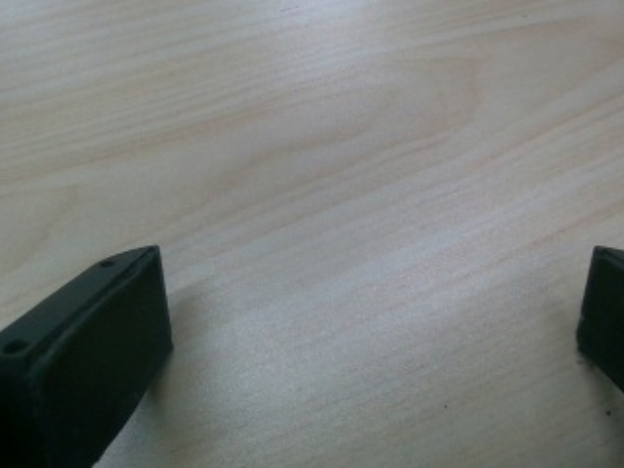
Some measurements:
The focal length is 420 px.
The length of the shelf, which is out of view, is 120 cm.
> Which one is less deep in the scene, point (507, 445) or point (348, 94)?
Point (507, 445), I think.
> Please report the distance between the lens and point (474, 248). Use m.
That's 0.11 m.
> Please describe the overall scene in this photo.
The photo shows a close view of a light wood-grain surface with no objects resting in the open area. Two dark gripper jaws enter from the lower left and the right edge. Soft light reflects off the surface, and a few tiny dark specks are visible near the lower right.
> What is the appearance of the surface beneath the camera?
It is a pale surface with a wood-grain pattern.
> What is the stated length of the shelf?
The stated length of the shelf is 120 cm.
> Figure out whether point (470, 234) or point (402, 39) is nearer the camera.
That would be point (470, 234).
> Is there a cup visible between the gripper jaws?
No, there is not.
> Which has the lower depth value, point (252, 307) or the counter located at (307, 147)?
I'd say point (252, 307).
